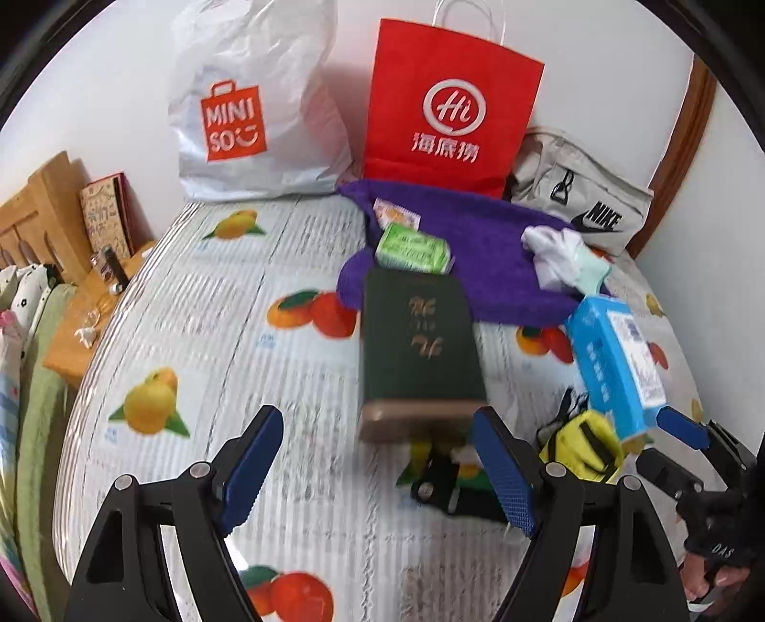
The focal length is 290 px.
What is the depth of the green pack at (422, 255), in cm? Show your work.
True size ~ 8.0 cm
Opposite edges: (379, 240), (451, 266)
Apparent size = sqrt((451 - 379)**2 + (266 - 240)**2) = 77 px
Distance from the camera = focal length * true size / apparent size = 290 * 8.0 / 77 = 30.1 cm
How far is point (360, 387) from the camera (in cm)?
19.1
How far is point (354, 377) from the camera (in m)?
0.233
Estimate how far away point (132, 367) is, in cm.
20.0
